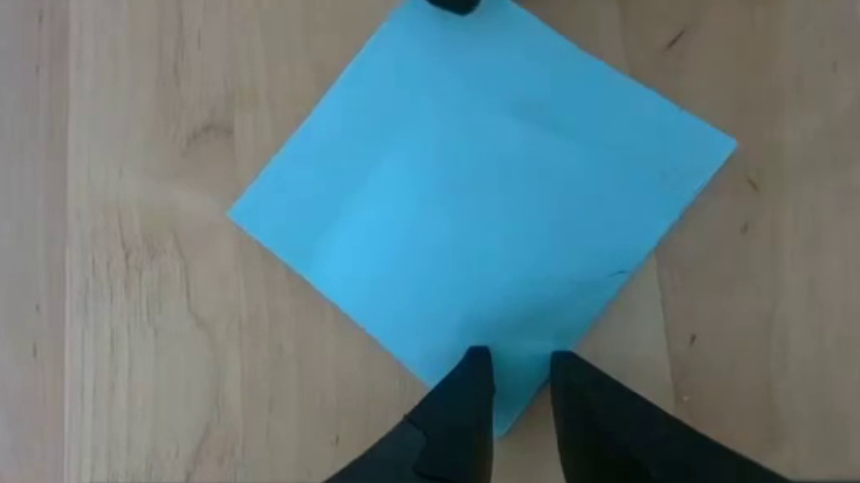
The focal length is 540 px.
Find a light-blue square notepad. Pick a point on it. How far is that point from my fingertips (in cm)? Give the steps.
Where the fingertips would meet: at (524, 378), depth ≈ 11.0 cm
Light-blue square notepad: at (488, 172), depth ≈ 10.5 cm
Ahead = object depth - fingertip depth = 10.5 - 11.0 = -0.5 cm
Right of the fingertips ≈ -0.7 cm
Down from the fingertips ≈ -4.1 cm
Distance = sqrt(ahead^2 + right^2 + down^2) = sqrt((-0.5)^2 + (-0.7)^2 + (-4.1)^2) = 4.2 cm
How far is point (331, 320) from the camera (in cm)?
10.8
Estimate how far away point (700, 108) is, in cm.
10.2
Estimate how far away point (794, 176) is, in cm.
9.8
